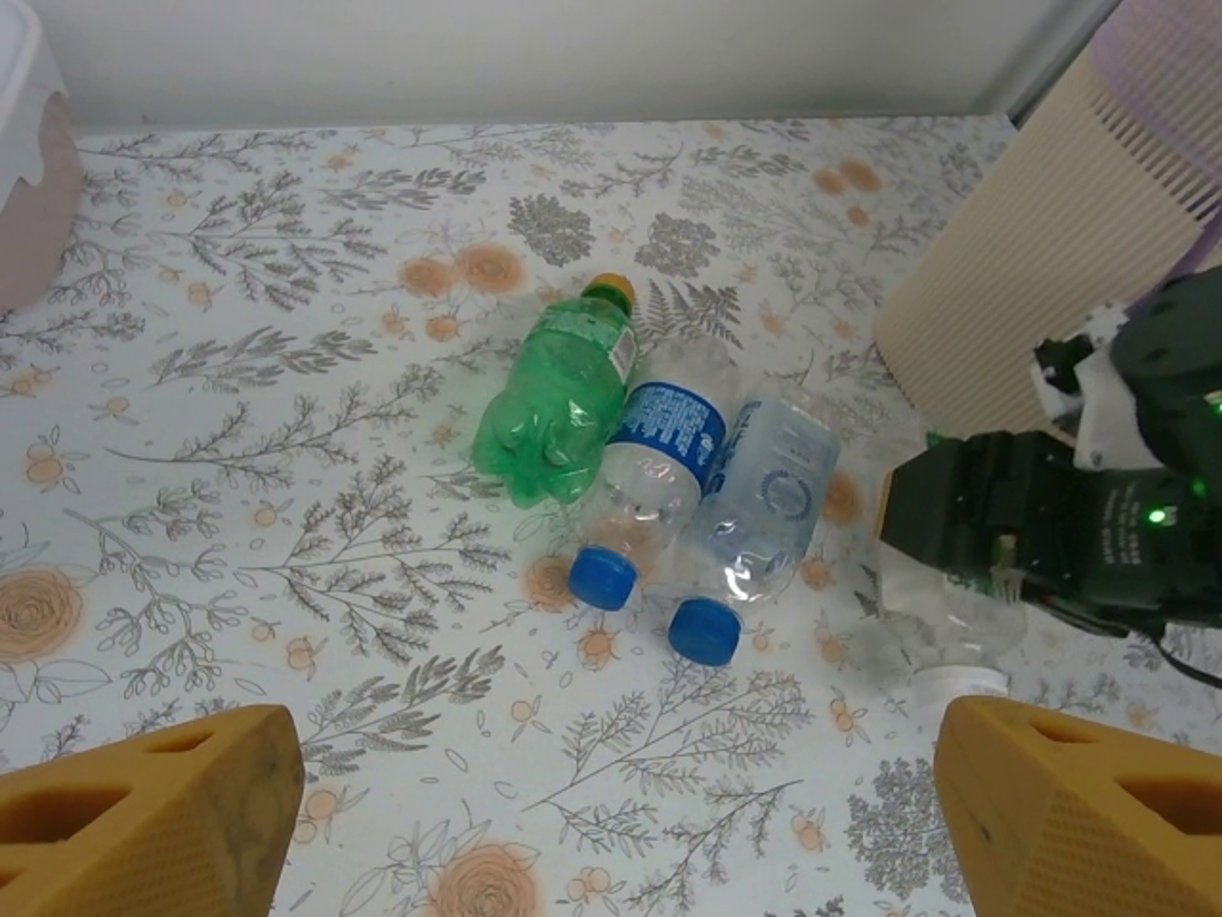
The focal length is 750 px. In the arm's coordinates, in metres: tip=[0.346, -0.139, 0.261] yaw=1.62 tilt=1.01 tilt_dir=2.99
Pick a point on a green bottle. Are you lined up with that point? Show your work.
Green bottle: at (560, 392)
Going straight down, the gripper lands at: (433, 853)
Offset right in the image ≈ 0.032 m
Offset up in the image ≈ 0.190 m
Image right, in the arm's axes = (cos(yaw), sin(yaw)) = (cos(1.62), sin(1.62)) = (-0.049, 0.999)
Image up, in the arm's axes = (-sin(yaw), cos(yaw)) = (-0.999, -0.049)
Move = offset right * image right + offset up * image up = 0.032 * (-0.049, 0.999) + 0.190 * (-0.999, -0.049) = (-0.191, 0.023) m
Goal = tip + move = (0.346, -0.139) + (-0.191, 0.023) = (0.155, -0.116) m
Distance to move = sqrt((-0.191)^2 + 0.023^2) = 0.192 m
Lined up (within 0.02 m)? 0.192 >= 0.02, so no
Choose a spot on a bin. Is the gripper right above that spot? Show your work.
Bin: at (1041, 249)
Going straight down, the gripper lands at: (433, 853)
Offset right in the image ≈ 0.282 m
Offset up in the image ≈ 0.286 m
Image right, in the arm's axes = (cos(yaw), sin(yaw)) = (cos(1.62), sin(1.62)) = (-0.049, 0.999)
Image up, in the arm's axes = (-sin(yaw), cos(yaw)) = (-0.999, -0.049)
Move = offset right * image right + offset up * image up = 0.282 * (-0.049, 0.999) + 0.286 * (-0.999, -0.049) = (-0.300, 0.268) m
Goal = tip + move = (0.346, -0.139) + (-0.300, 0.268) = (0.046, 0.129) m
Distance to move = sqrt((-0.300)^2 + 0.268^2) = 0.402 m
Lined up (within 0.02 m)? 0.402 >= 0.02, so no
